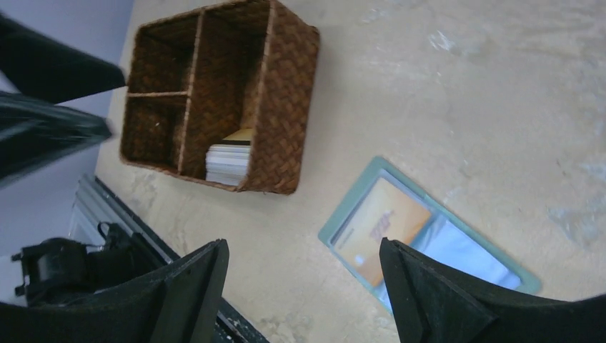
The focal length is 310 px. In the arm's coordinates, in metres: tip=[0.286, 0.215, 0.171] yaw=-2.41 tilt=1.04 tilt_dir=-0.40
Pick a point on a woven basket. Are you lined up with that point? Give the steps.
Woven basket: at (224, 66)
Where the gripper would land if it went straight down: (409, 239)
Offset right in the picture ≈ -0.192 m
Offset up in the picture ≈ 0.202 m
Picture right, in the arm's axes = (cos(yaw), sin(yaw)) = (cos(-2.41), sin(-2.41)) = (-0.744, -0.668)
Picture up, in the arm's axes = (-sin(yaw), cos(yaw)) = (0.668, -0.744)
Move = offset right · picture right + offset up · picture up = -0.192 · (-0.744, -0.668) + 0.202 · (0.668, -0.744) = (0.278, -0.022) m
Target = tip + move = (0.286, 0.215) + (0.278, -0.022) = (0.564, 0.193) m
Distance to move = √(0.278² + (-0.022)²) = 0.279 m
Lined up (within 0.02 m)? 0.279 ≥ 0.02, so no
